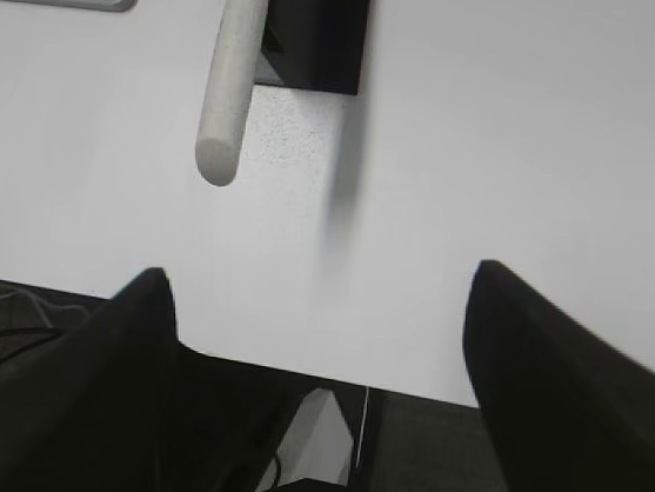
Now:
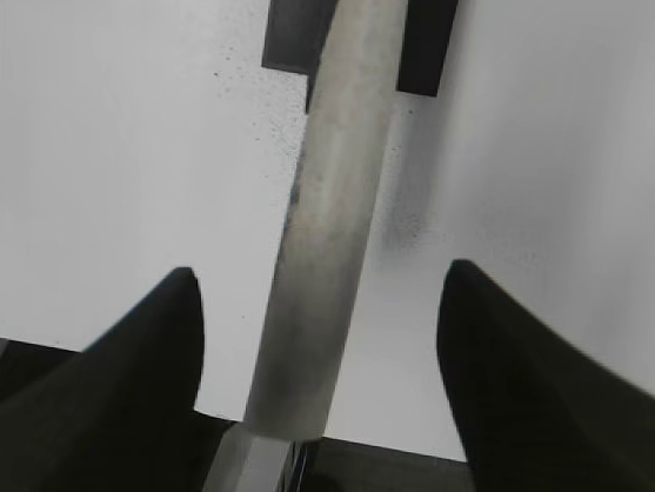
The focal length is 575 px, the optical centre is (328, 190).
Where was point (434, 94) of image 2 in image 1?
[355, 93]
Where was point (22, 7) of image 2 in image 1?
[104, 59]
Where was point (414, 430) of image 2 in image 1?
[363, 362]
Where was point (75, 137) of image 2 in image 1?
[125, 136]
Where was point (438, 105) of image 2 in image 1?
[360, 102]
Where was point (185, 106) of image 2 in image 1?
[197, 112]
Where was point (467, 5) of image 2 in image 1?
[373, 39]
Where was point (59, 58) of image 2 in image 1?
[122, 87]
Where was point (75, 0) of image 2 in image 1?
[136, 53]
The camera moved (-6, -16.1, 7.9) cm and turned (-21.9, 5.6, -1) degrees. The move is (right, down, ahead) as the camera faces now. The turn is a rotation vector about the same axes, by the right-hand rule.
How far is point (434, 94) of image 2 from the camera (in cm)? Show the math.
Same point in image 1: (355, 93)
Lens distortion: small
Corrected for the turn = (355, 93) rotated by (21.9, -5.6, 1) degrees = (302, -162)
Parallax in y = -162 − 94 = -256 px
Pixels from centre = -162 − 190 = -352 px
Depth = (focal length × move down − pixels from centre × move ahead) ÷ parallax = (575 × (-16.1) − (-352) × 7.9) ÷ (-256) = (-9257.5 − (-2780.8)) ÷ (-256) = -6476.7 ÷ (-256) = 25.3 cm
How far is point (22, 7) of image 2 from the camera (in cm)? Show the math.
Same point in image 1: (104, 59)
Lens distortion: small
Corrected for the turn = (104, 59) rotated by (21.9, -5.6, 1) degrees = (-11, -230)
Parallax in y = -230 − 7 = -237 px
Pixels from centre = -230 − 190 = -420 px
Depth = (focal length × move down − pixels from centre × move ahead) ÷ parallax = (575 × (-16.1) − (-420) × 7.9) ÷ (-237) = (-9257.5 − (-3318)) ÷ (-237) = -5939.5 ÷ (-237) = 25.1 cm
